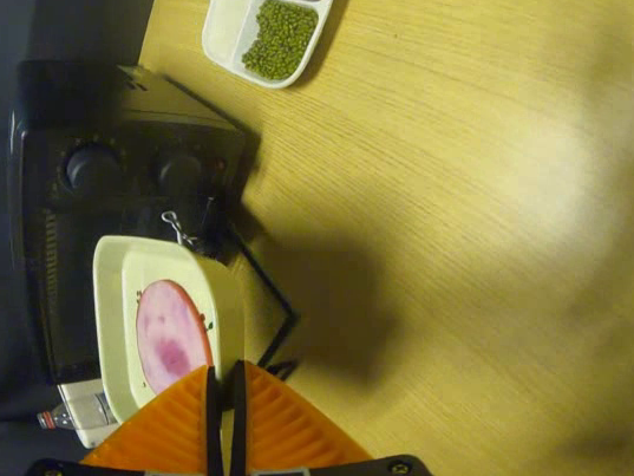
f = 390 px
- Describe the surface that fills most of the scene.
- It is a light wood-grain tabletop.
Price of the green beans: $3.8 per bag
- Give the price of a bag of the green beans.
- $3.8 per bag
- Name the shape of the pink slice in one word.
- Oval
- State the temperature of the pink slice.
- Can't tell from the photo.
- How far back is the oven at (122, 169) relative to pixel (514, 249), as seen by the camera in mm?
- 43 mm.
